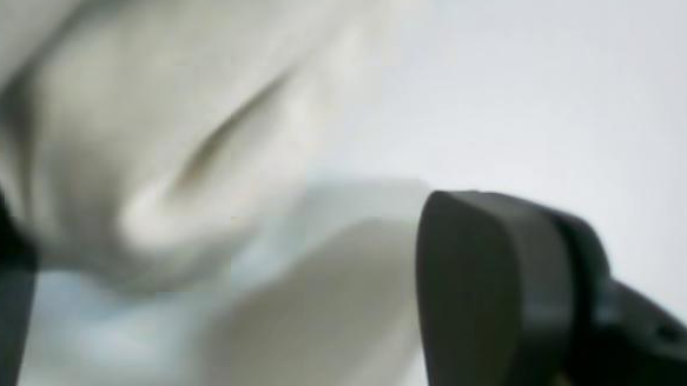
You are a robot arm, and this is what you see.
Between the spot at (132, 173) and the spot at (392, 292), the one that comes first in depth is the spot at (132, 173).
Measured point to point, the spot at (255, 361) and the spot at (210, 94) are 0.05 metres apart.
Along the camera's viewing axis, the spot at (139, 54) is 0.09 metres out.
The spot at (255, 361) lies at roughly 0.11 metres from the camera.
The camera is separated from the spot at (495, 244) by 0.08 metres.
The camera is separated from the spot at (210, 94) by 0.09 metres.
